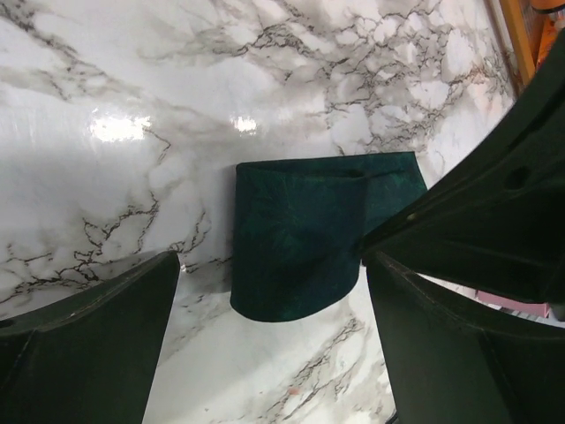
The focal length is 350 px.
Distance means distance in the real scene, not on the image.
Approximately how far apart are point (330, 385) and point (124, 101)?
225 millimetres

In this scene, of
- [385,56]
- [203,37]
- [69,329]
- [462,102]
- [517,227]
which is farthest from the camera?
[462,102]

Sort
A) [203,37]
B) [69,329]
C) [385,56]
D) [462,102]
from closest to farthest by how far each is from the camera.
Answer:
[69,329], [203,37], [385,56], [462,102]

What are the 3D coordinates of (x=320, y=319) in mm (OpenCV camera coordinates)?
(25, 70, 236)

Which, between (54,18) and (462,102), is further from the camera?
(462,102)

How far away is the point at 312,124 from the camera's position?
0.213 meters

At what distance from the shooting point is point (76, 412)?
0.259ft

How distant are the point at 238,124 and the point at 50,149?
84 mm

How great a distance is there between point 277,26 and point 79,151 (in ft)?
0.403

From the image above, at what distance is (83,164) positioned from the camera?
0.132 m

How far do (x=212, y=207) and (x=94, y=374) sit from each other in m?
0.097

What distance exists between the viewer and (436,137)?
1.069 feet

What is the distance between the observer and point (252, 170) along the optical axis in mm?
144

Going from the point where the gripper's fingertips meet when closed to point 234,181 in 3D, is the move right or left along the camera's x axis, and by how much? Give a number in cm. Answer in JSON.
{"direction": "left", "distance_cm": 2.0}

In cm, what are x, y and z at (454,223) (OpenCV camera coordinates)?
(7.1, 0.3, 14.5)

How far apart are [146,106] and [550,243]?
0.573ft

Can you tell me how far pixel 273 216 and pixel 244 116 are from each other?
0.066 metres

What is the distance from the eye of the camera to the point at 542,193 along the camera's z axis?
12.2cm

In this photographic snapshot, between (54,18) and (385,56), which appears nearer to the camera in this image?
(54,18)

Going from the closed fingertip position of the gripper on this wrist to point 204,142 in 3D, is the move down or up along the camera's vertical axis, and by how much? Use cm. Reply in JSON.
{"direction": "up", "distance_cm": 5.4}

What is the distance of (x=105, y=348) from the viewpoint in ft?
0.298

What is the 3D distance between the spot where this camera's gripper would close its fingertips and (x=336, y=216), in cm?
3.4

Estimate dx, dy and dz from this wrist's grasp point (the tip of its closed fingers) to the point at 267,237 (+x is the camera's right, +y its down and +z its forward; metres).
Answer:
(-0.001, -0.010, -0.004)

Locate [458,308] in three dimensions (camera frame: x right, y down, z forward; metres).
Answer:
(0.042, 0.022, 0.084)

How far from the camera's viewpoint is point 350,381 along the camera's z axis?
0.266 meters

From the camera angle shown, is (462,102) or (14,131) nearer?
(14,131)

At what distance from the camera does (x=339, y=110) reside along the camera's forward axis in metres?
0.229
